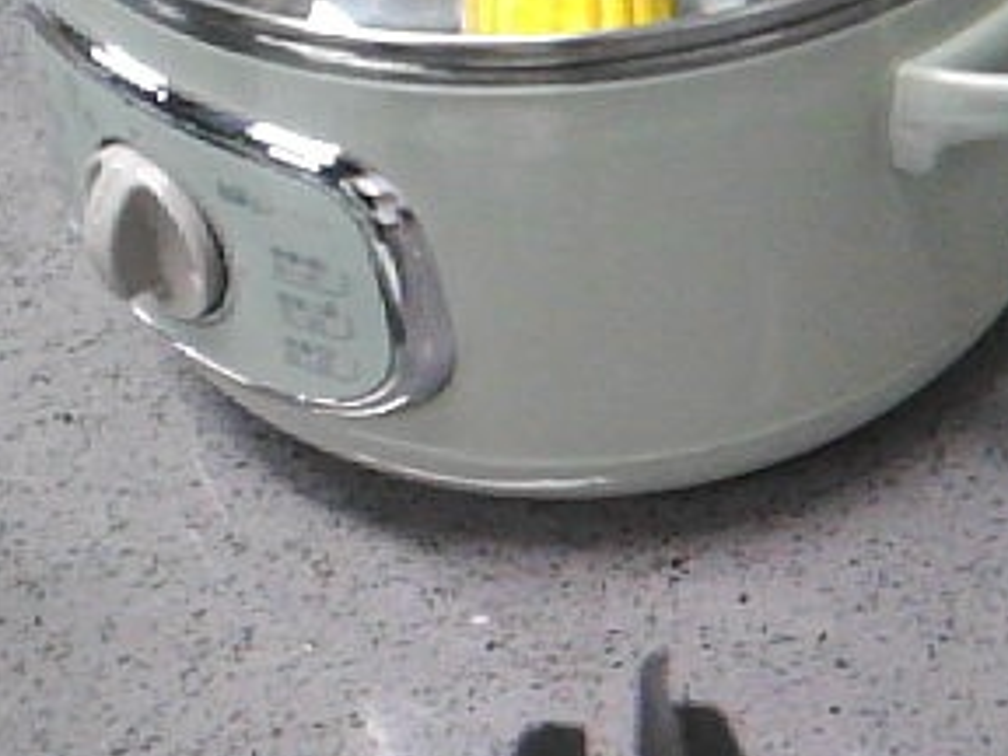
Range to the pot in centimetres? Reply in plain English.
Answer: The distance from the camera to the pot is 33 cm.
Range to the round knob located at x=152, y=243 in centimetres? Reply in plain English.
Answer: The distance from the camera to the round knob located at x=152, y=243 is 35 cm.
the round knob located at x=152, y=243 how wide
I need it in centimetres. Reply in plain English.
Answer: The real width of the round knob located at x=152, y=243 is roughly 4 cm.
